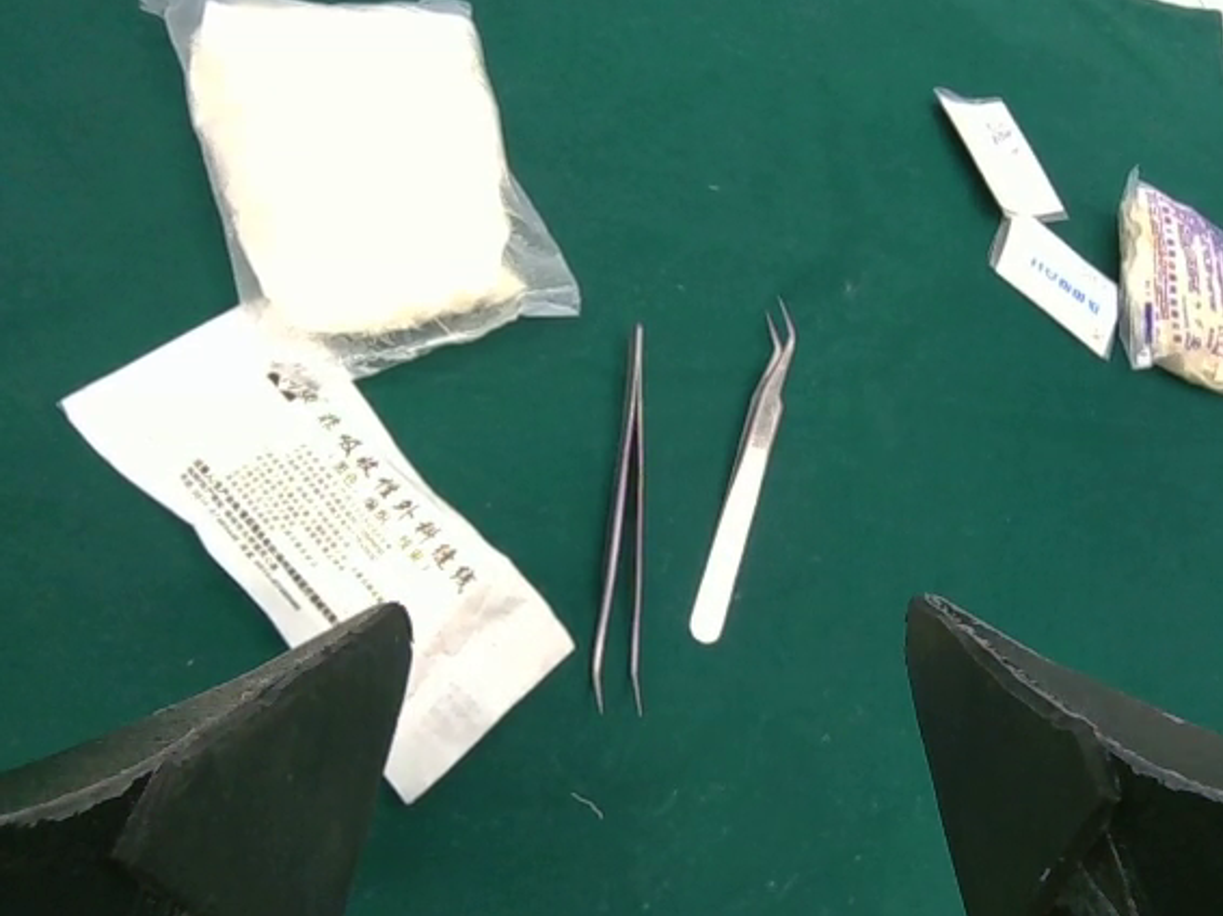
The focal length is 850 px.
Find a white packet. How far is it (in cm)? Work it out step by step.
Pixel: (385, 238)
Edges: (217, 202), (495, 108)
Span in the image = sqrt((495 - 217)^2 + (202 - 108)^2) = 293 px
Real span ≈ 8.7 cm
Depth = focal length * real span / span in the image = 850 * 8.7 / 293 = 25.2 cm
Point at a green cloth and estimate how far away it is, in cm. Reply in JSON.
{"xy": [731, 141], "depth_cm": 32.3}
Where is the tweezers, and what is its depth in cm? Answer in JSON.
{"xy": [765, 407], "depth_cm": 28.3}
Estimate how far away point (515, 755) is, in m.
0.216
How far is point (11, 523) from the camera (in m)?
0.189
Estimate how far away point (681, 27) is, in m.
0.334
